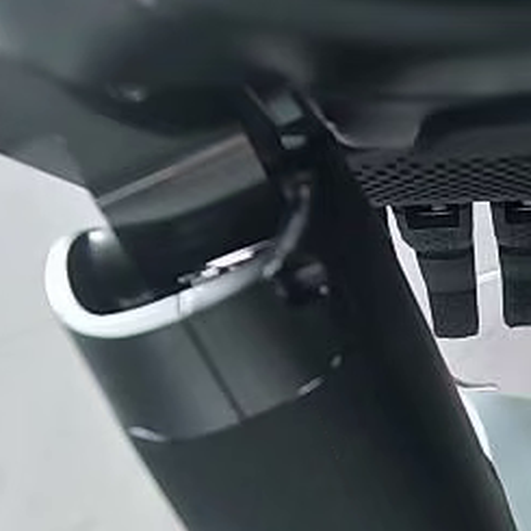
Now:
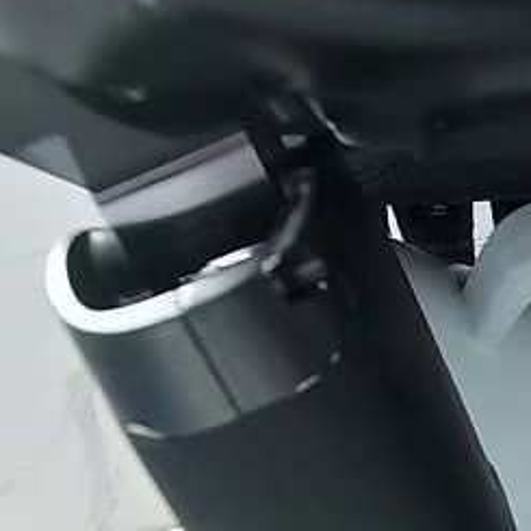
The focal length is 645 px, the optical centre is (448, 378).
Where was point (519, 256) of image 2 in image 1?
moved
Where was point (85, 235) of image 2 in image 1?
on the gripper
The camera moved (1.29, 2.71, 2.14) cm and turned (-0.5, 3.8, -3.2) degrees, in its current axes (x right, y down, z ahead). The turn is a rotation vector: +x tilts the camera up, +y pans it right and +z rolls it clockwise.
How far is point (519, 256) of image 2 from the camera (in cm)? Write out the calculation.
Match in image 1: it moved, so can't triangulate
Estimated depth ≈ 9.5 cm
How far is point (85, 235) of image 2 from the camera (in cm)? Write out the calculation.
Match in image 1: it moves with the camera, so can't triangulate
Estimated depth ≈ 6.1 cm
